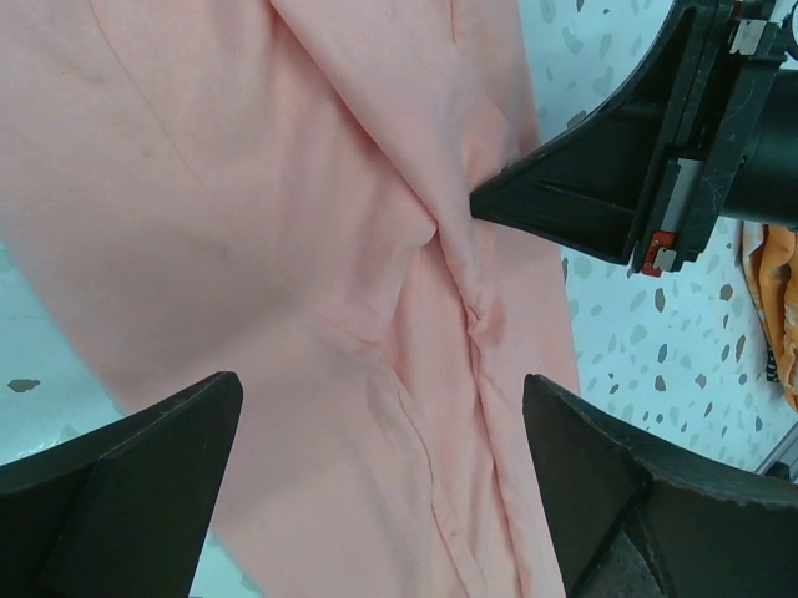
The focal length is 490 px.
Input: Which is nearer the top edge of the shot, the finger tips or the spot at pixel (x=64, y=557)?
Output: The finger tips.
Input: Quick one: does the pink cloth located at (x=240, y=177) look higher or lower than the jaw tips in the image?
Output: Higher.
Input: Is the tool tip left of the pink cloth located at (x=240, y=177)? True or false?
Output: False
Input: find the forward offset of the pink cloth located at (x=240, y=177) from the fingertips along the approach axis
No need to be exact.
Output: 4 inches.
